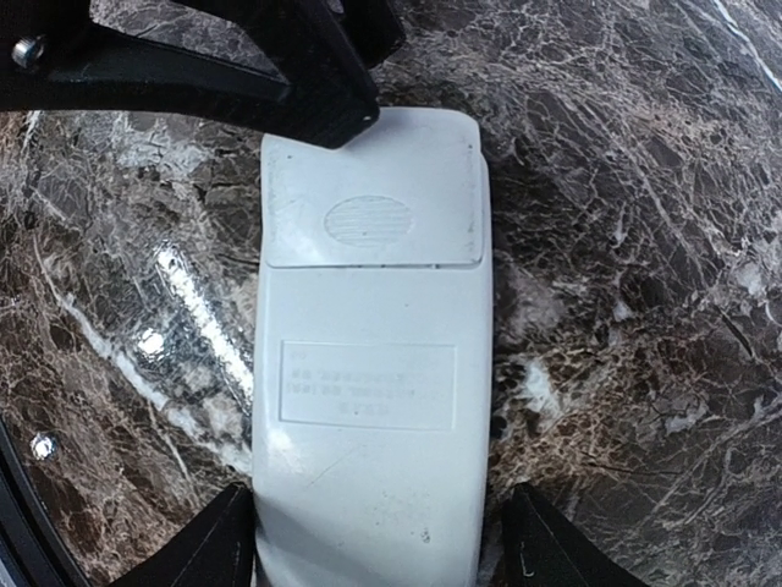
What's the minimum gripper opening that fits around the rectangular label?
Around 1.7 cm across.
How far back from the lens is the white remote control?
It's 8.7 cm away.
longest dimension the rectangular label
That's around 3.7 cm.
